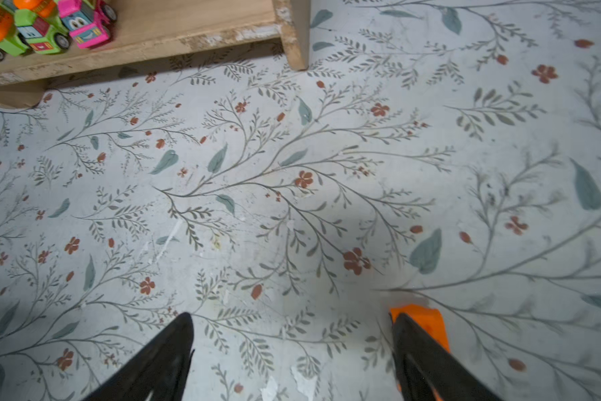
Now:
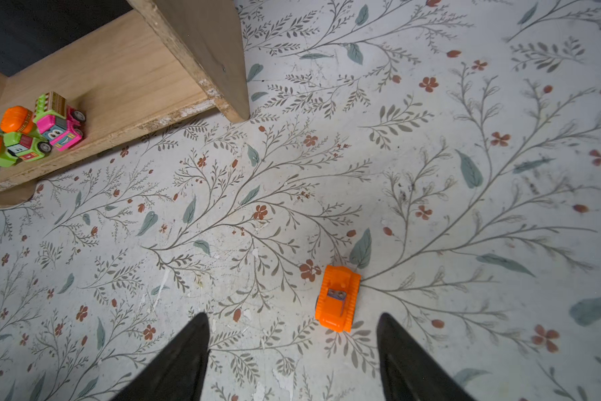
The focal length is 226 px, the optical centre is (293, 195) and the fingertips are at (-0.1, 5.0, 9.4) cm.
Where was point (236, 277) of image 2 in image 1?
[262, 248]
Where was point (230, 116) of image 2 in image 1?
[291, 55]
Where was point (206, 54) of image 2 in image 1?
out of view
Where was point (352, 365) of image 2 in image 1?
[394, 388]
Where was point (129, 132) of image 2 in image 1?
[167, 45]
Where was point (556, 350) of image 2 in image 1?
out of view
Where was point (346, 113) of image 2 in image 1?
[430, 87]
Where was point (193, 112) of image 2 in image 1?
[252, 36]
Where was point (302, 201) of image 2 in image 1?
[358, 178]
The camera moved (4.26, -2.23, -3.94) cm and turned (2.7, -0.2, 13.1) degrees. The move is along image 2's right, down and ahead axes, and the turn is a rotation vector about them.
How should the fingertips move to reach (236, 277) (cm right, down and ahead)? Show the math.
In image 1: (262, 248)
Lens distortion: small
Corrected for the turn = (262, 248) rotated by (-2.7, 0.2, -13.1) degrees = (277, 265)
Parallax in x = 277 - 236 = 41 px
Pixels from centre = 277 - 293 = -16 px
Depth = (focal length · move right - pixels from centre · move ahead) / parallax = (226 · 4.26 - (-16) · (-3.94)) / 41 = (962.76 - 63.04) / 41 = 899.72 / 41 = 21.9 cm
Right of the camera ≈ -5.5 cm
Down from the camera ≈ 7.5 cm
Offset = (right, down, depth) - fingertips = (-5.5, 7.5, 21.9) - (-0.1, 5.0, 9.4) = (-5.4, 2.5, 12.5) cm
Is that point where the fingertips would close? no
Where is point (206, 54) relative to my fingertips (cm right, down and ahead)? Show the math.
In image 1: out of view, so can't triangulate
Estimated depth ≈ 20.1 cm
Right of the camera ≈ -7.7 cm
Down from the camera ≈ -11.7 cm
Offset = (right, down, depth) - fingertips = (-7.7, -11.7, 20.1) - (-0.1, 5.0, 9.4) = (-7.6, -16.7, 10.7) cm
Is that point where the fingertips would close? no
